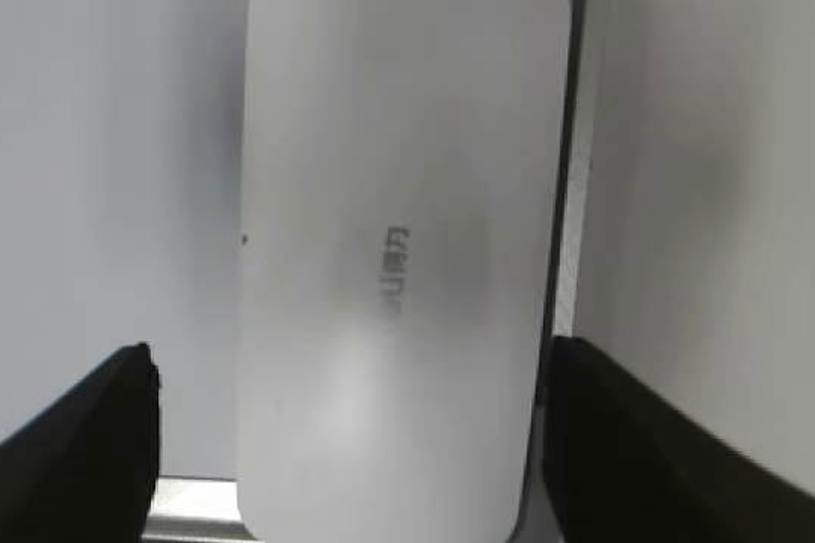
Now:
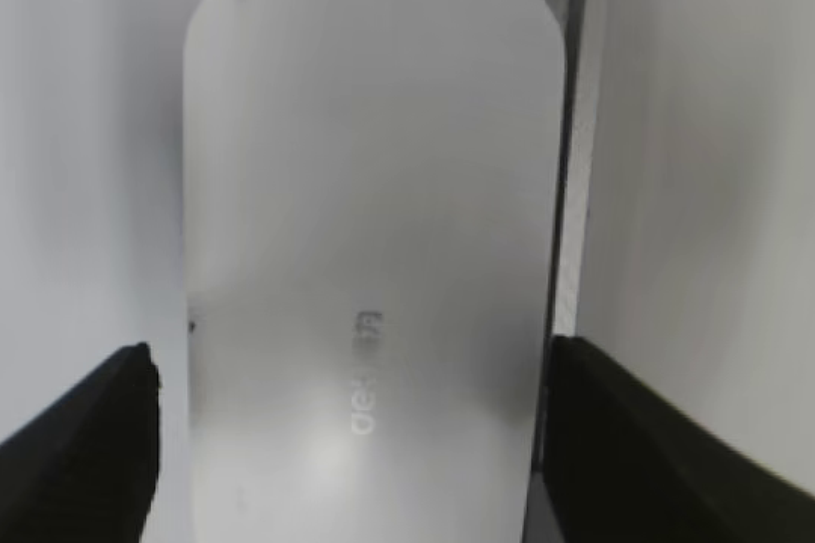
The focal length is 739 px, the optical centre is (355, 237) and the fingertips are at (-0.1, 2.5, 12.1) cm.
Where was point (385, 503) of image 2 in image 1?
[403, 420]
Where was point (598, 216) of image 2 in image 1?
[597, 201]
